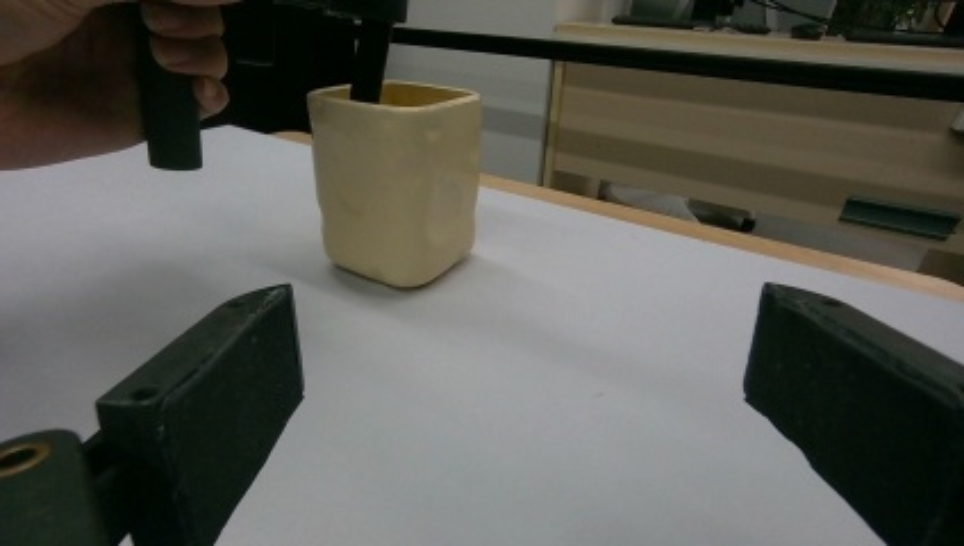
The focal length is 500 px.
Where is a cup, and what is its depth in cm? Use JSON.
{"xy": [396, 146], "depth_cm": 25.9}
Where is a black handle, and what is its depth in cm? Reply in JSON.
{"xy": [169, 105], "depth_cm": 23.4}
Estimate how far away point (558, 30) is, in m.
1.362
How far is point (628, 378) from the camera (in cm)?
24.7
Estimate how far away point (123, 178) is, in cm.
46.6
